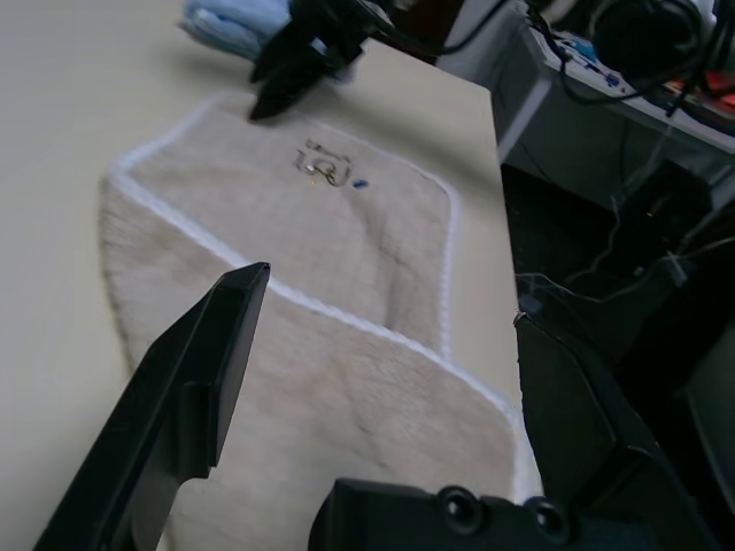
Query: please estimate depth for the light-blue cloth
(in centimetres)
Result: 42.7
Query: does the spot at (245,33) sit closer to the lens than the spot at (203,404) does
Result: Nope.
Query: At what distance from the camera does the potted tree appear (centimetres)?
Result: Not in frame.
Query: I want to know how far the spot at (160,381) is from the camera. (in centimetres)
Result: 7.6
